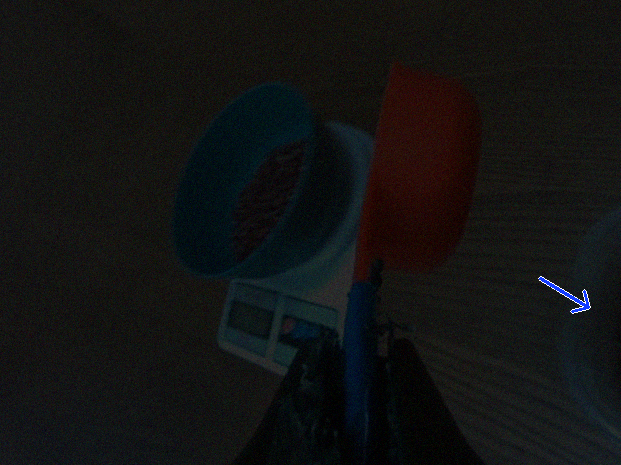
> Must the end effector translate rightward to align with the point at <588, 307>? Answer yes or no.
yes
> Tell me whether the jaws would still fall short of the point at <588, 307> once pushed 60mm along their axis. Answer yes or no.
yes
